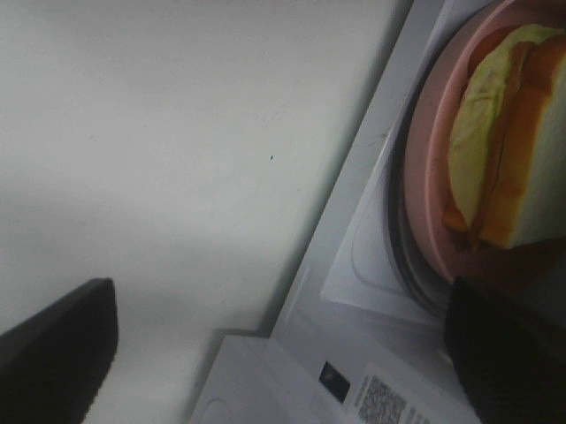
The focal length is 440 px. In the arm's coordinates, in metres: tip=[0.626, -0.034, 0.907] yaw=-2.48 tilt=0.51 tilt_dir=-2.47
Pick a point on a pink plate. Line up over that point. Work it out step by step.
Pink plate: pixel (508, 269)
Where the gripper would land: (140, 163)
Error right in the picture ~ 0.237 m
Error up in the picture ~ -0.093 m
Picture right, in the arm's axes = (cos(yaw), sin(yaw)) = (cos(-2.48), sin(-2.48)) = (-0.789, -0.614)
Picture up, in the arm's axes = (-sin(yaw), cos(yaw)) = (0.614, -0.789)
Move = error right * picture right + error up * picture up = 0.237 * (-0.789, -0.614) + (-0.093) * (0.614, -0.789) = (-0.244, -0.072) m
New position = tip + move = (0.626, -0.034) + (-0.244, -0.072) = (0.382, -0.106) m
Length of the move = sqrt((-0.244)**2 + (-0.072)**2) = 0.254 m
Lined up already (within 0.02 m)? 0.254 >= 0.02, so no
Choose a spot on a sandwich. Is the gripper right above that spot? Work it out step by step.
Sandwich: pixel (508, 136)
Where the gripper would land: (140, 163)
Error right in the picture ~ 0.207 m
Error up in the picture ~ 0.010 m
Picture right, in the arm's axes = (cos(yaw), sin(yaw)) = (cos(-2.48), sin(-2.48)) = (-0.789, -0.614)
Picture up, in the arm's axes = (-sin(yaw), cos(yaw)) = (0.614, -0.789)
Move = error right * picture right + error up * picture up = 0.207 * (-0.789, -0.614) + 0.010 * (0.614, -0.789) = (-0.157, -0.135) m
New position = tip + move = (0.626, -0.034) + (-0.157, -0.135) = (0.469, -0.169) m
Length of the move = sqrt((-0.157)**2 + (-0.135)**2) = 0.207 m
Lined up (within 0.02 m)? 0.207 >= 0.02, so no
